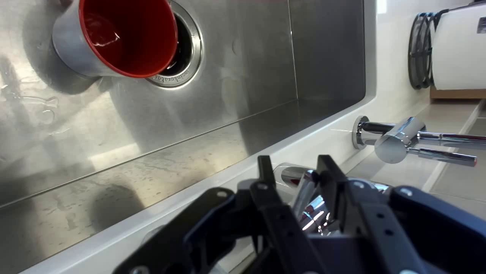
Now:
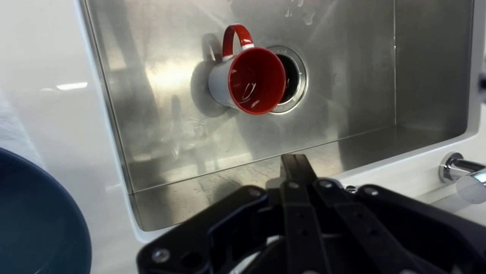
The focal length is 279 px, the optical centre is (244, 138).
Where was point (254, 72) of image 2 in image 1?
[128, 25]
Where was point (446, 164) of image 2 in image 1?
[357, 129]
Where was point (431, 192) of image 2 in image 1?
[348, 160]
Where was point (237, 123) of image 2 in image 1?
[113, 103]
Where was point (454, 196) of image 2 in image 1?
[366, 161]
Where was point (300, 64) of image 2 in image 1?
[192, 25]
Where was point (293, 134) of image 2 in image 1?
[193, 115]
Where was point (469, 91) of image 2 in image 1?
[364, 56]
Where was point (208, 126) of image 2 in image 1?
[62, 108]
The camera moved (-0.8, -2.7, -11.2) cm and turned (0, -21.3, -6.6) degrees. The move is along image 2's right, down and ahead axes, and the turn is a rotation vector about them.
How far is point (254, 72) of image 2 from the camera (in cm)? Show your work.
Same point in image 1: (128, 25)
Lens distortion: small
With the camera's turn undone = (128, 25) rotated by (0, 21.3, 6.6) degrees = (250, 27)
Parallax in y = 27 - 72 = -45 px
Pixels from centre = 27 - 138 = -111 px
Depth = (focal length * move down - pixels from centre * move ahead) / parallax = (279 * (-2.7) - (-111) * (-11.2)) / (-45) = (-753.3 - 1243.2) / (-45) = -1996.5 / (-45) = 44.4 cm
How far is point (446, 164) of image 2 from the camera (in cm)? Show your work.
Same point in image 1: (357, 129)
Lens distortion: small
With the camera's turn undone = (357, 129) rotated by (0, 21.3, 6.6) degrees = (508, 150)
Parallax in x = 508 - 446 = 62 px
Pixels from centre = 508 - 244 = 264 px
Depth = (focal length * move right - pixels from centre * move ahead) / parallax = (279 * (-0.8) - 264 * (-11.2)) / 62 = (-223.2 - (-2956.8)) / 62 = 2733.6 / 62 = 44.1 cm
